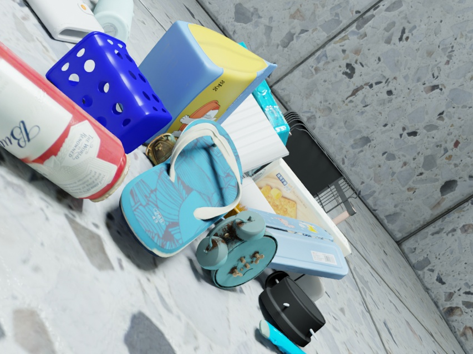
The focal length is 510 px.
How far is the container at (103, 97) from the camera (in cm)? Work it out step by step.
Edge pixels: (72, 47), (158, 133)
True span parallel to the image plane ~ 14.0 cm
Span in pixels = sqrt((158 - 72)**2 + (133 - 47)**2) = 122 px
Depth = focal length * true span / span in pixels = 510 * 14.0 / 122 = 58.5 cm
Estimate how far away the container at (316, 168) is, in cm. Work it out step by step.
Edge pixels: (284, 117), (353, 205)
True span parallel to the image plane ~ 23.6 cm
Span in pixels = sqrt((353 - 284)**2 + (205 - 117)**2) = 112 px
Depth = focal length * true span / span in pixels = 510 * 23.6 / 112 = 107.5 cm
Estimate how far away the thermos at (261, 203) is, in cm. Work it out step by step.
Edge pixels: (242, 185), (321, 297)
True span parallel to the image plane ~ 22.4 cm
Span in pixels = sqrt((321 - 242)**2 + (297 - 185)**2) = 137 px
Depth = focal length * true span / span in pixels = 510 * 22.4 / 137 = 83.4 cm
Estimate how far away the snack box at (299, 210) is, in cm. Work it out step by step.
Edge pixels: (270, 163), (345, 256)
True span parallel to the image plane ~ 21.5 cm
Span in pixels = sqrt((345 - 270)**2 + (256 - 163)**2) = 119 px
Depth = focal length * true span / span in pixels = 510 * 21.5 / 119 = 92.1 cm
